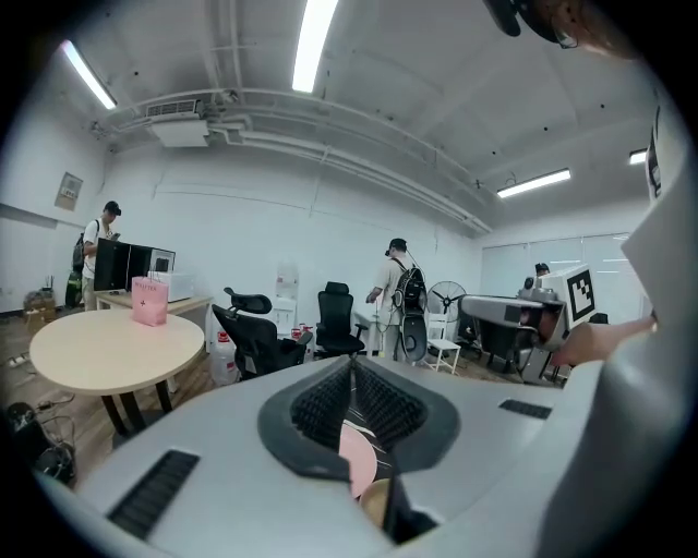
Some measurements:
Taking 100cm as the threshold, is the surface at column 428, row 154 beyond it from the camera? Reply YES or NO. YES
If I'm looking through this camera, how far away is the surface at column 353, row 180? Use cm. 246cm
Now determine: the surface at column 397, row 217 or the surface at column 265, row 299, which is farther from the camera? the surface at column 397, row 217
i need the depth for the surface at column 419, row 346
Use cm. 148cm
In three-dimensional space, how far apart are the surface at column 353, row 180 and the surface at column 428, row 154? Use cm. 141cm
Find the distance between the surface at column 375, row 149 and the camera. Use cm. 231cm
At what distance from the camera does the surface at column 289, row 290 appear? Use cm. 198cm
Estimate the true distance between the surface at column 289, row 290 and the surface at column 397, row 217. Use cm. 213cm
